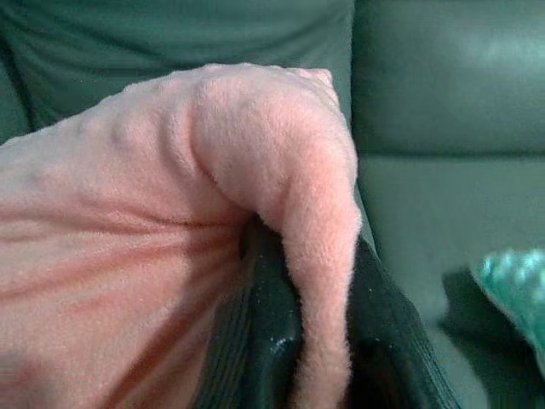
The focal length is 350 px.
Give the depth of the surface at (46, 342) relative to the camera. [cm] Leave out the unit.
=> 8.3
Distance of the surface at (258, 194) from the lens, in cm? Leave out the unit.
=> 7.4
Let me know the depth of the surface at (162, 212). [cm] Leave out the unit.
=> 9.8
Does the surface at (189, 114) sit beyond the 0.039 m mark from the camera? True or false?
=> true
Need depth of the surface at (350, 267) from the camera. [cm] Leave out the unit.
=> 6.2
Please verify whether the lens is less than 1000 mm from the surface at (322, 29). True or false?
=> true
